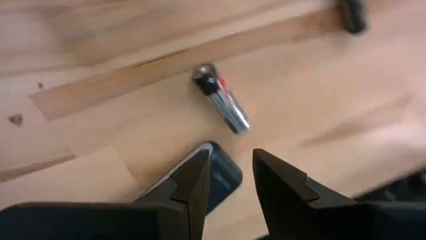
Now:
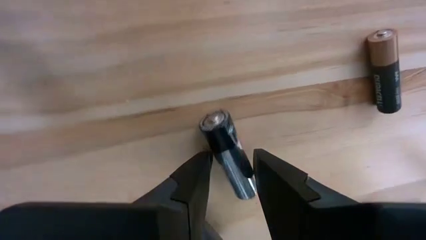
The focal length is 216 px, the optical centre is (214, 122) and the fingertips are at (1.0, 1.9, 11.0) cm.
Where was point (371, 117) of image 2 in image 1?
[345, 42]
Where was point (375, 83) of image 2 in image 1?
[343, 10]
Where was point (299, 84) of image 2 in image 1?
[281, 18]
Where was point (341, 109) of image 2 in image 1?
[320, 38]
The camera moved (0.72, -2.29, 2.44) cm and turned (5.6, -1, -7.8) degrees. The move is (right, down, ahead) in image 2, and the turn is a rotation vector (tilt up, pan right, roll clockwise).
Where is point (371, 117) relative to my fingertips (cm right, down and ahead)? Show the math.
Match in image 1: (345, 42)
Lens distortion: small
Corrected for the turn = (345, 42) rotated by (-5.6, 1, 7.8) degrees = (355, 83)
Shift in y = 83 − 117 = -34 px
Pixels from centre = 83 − 122 = -39 px
Depth = (focal length × move down − pixels from centre × move ahead) ÷ shift = (216 × (-2.29) − (-39) × 2.44) ÷ (-34) = (-494.64 − (-95.16)) ÷ (-34) = -399.48 ÷ (-34) = 11.7 cm
Right of the camera = (x − centre x) × depth ÷ focal length = (371 − 214) × 11.7 ÷ 216 = 8.5 cm
Down from the camera = (y − centre y) × depth ÷ focal length = (117 − 122) × 11.7 ÷ 216 = -0.3 cm
From the fingertips = (right, down, depth) − fingertips = (8.5, -0.3, 11.7) − (1.0, 1.9, 11.0) = (7.5, -2.2, 0.7) cm
Is that point where the fingertips would close? no
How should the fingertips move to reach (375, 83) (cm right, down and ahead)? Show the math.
Match in image 1: (343, 10)
Lens distortion: small
Corrected for the turn = (343, 10) rotated by (-5.6, 1, 7.8) degrees = (355, 52)
Shift in y = 52 − 83 = -31 px
Pixels from centre = 52 − 122 = -70 px
Depth = (focal length × move down − pixels from centre × move ahead) ÷ shift = (216 × (-2.29) − (-70) × 2.44) ÷ (-31) = (-494.64 − (-170.8)) ÷ (-31) = -323.84 ÷ (-31) = 10.4 cm
Right of the camera = (x − centre x) × depth ÷ focal length = (375 − 214) × 10.4 ÷ 216 = 7.8 cm
Down from the camera = (y − centre y) × depth ÷ focal length = (83 − 122) × 10.4 ÷ 216 = -1.9 cm
From the fingertips = (right, down, depth) − fingertips = (7.8, -1.9, 10.4) − (1.0, 1.9, 11.0) = (6.8, -3.8, -0.6) cm
Is that point where the fingertips would close? no
